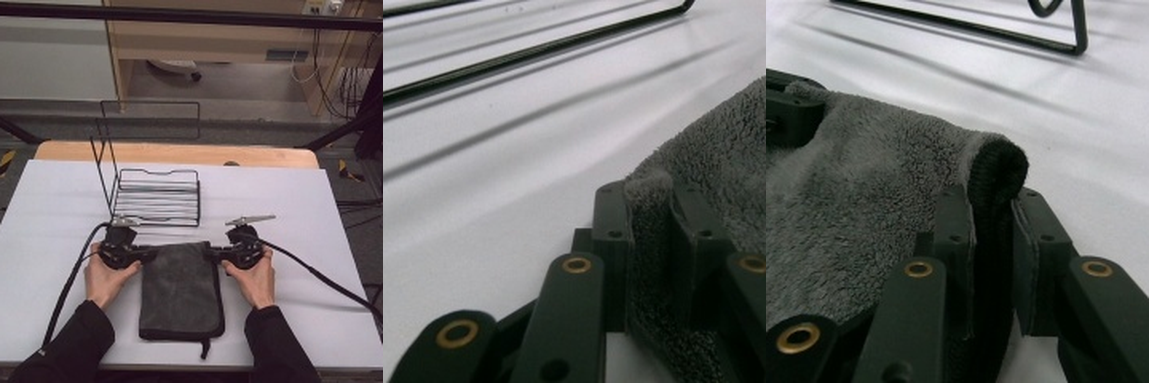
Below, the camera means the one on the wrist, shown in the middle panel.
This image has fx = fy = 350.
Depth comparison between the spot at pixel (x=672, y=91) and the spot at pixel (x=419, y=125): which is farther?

The farther one is the spot at pixel (x=672, y=91).

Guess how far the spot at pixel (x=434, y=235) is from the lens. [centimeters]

Estimated at 10.8 cm.

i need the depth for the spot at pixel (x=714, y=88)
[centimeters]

It's about 15.6 cm away.

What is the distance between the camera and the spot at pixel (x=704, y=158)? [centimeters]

About 11.0 cm from the camera.

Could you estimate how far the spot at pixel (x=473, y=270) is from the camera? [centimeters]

Roughly 10.5 cm.

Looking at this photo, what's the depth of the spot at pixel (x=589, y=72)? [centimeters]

Depth: 14.6 cm.

